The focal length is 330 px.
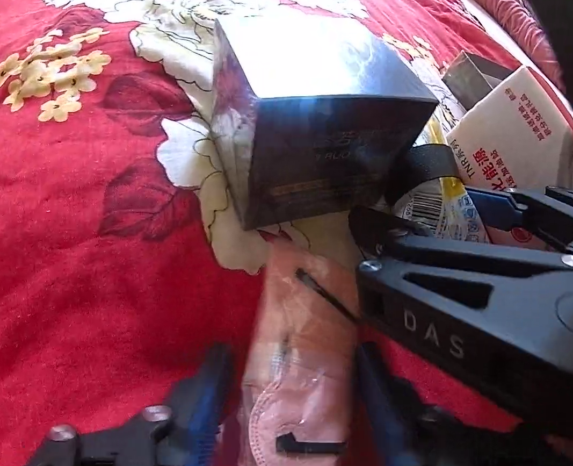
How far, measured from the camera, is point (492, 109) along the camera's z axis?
16.0 cm

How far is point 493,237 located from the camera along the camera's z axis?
0.557 feet

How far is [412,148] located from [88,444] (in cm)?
16.6

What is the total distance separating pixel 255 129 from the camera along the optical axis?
0.328 ft

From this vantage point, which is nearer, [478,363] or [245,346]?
[478,363]

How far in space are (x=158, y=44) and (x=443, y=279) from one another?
0.200 meters

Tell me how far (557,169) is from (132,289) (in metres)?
0.211

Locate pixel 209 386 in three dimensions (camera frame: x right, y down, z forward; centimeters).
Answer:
(-2.3, 4.4, 8.7)

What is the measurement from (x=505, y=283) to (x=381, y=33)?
11.10 inches

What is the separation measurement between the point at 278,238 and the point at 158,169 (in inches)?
2.49

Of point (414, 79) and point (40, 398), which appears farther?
point (414, 79)

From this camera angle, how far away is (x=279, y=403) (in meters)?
0.088

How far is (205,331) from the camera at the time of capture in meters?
0.116

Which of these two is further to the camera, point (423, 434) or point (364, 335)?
point (364, 335)

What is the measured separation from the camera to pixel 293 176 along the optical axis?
124mm

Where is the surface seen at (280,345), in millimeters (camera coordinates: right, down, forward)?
(-2, 36, 101)

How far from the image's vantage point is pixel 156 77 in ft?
0.537

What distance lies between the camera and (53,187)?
4.56 inches

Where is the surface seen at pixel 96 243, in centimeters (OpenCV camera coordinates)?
(-7.4, 0.3, 11.4)

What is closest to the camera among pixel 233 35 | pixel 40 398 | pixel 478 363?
pixel 478 363

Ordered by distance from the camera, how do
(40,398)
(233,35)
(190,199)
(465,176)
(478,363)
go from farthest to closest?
(465,176) > (190,199) > (233,35) > (40,398) > (478,363)

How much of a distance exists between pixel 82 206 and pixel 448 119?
247 millimetres

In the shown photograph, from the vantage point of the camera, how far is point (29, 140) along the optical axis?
0.397 feet
